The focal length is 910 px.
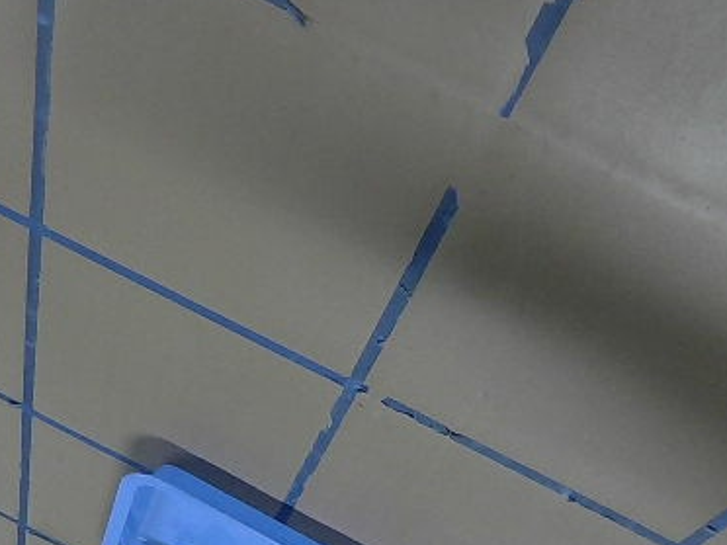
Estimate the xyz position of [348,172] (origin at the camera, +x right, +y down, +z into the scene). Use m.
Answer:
(-0.008, -0.053, 0.485)

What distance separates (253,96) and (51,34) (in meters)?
0.12

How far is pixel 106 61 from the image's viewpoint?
0.49 metres

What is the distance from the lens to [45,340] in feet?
2.28

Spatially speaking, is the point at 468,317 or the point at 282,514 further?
the point at 282,514

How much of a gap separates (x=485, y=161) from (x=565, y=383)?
156 mm

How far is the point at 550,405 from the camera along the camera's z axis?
0.55m

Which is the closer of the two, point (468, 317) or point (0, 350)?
point (468, 317)

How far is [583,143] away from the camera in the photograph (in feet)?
1.40

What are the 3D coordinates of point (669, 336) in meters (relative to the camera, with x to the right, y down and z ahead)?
(0.160, 0.034, 0.485)

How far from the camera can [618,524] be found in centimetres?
60.3

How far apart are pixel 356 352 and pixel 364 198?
0.409 ft

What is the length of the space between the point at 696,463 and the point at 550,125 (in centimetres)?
23.9

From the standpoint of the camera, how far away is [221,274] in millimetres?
574

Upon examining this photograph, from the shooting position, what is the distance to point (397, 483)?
659 mm

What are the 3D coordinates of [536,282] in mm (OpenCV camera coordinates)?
(92, 5, 491)

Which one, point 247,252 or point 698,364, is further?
point 247,252

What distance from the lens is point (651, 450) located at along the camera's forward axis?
546 millimetres

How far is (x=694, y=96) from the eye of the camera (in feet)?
1.29

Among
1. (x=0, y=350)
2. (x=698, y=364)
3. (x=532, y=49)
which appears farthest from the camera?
(x=0, y=350)

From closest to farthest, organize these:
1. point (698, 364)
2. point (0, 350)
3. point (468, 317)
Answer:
point (698, 364) → point (468, 317) → point (0, 350)

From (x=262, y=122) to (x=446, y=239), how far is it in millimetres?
116
